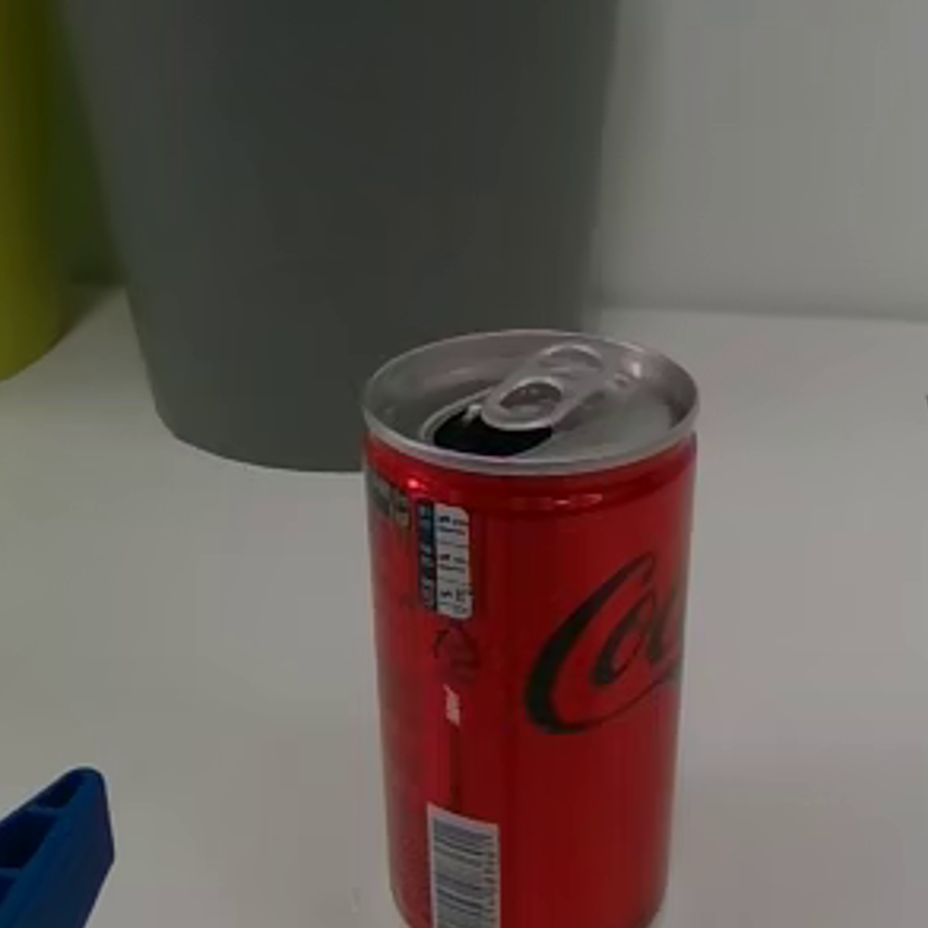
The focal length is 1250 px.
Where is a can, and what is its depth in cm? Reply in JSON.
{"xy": [527, 540], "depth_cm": 17.6}
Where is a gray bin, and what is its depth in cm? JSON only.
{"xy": [337, 4], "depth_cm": 33.5}
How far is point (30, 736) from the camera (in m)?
0.28
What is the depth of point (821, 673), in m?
0.30
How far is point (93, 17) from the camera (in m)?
0.35
